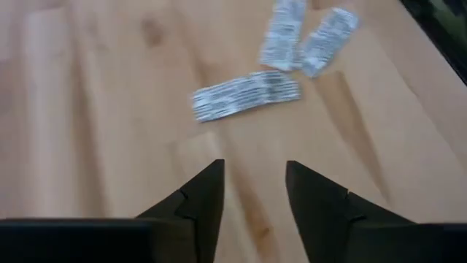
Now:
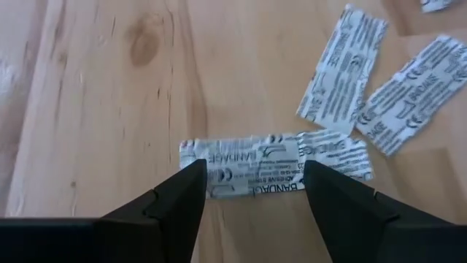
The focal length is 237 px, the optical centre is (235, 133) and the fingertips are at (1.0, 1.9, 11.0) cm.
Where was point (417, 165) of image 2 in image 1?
[327, 82]
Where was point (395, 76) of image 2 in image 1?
[311, 34]
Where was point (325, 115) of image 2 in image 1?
[275, 60]
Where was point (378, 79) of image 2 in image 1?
[302, 37]
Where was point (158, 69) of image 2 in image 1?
[168, 46]
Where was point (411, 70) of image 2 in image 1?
[320, 30]
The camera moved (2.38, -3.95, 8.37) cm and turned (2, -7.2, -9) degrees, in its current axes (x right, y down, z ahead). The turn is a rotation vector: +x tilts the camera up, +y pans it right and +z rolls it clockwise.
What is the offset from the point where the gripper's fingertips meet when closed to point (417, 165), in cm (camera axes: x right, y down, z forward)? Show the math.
Match in image 1: (327, 82)
Lens distortion: small
With the camera's turn undone = (327, 82) rotated by (-2, 7.2, 9) degrees = (369, 106)
Shift in y = 106 − 165 = -59 px
Pixels from centre = 106 − 133 = -27 px
Depth = (focal length × move down − pixels from centre × move ahead) / shift = (237 × (-3.95) − (-27) × 8.37) / (-59) = (-936.15 − (-225.99)) / (-59) = -710.16 / (-59) = 12.0 cm
Right of the camera ≈ 9.4 cm
Down from the camera ≈ 1.6 cm
Offset = (right, down, depth) − fingertips = (9.4, 1.6, 12.0) − (1.0, 1.9, 11.0) = (8.4, -0.3, 1.0) cm
Is that point where the fingertips would close? no
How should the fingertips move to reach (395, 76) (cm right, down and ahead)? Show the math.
Match in image 1: (311, 34)
Lens distortion: small
With the camera's turn undone = (311, 34) rotated by (-2, 7.2, 9) degrees = (359, 54)
Shift in x = 359 − 395 = -36 px
Pixels from centre = 359 − 235 = 124 px
Depth = (focal length × move right − pixels from centre × move ahead) / shift = (237 × 2.38 − 124 × 8.37) / (-36) = (564.06 − 1037.88) / (-36) = -473.82 / (-36) = 13.2 cm
Right of the camera ≈ 9.1 cm
Down from the camera ≈ -3.2 cm
Offset = (right, down, depth) − fingertips = (9.1, -3.2, 13.2) − (1.0, 1.9, 11.0) = (8.1, -5.1, 2.2) cm
Is that point where the fingertips would close? no
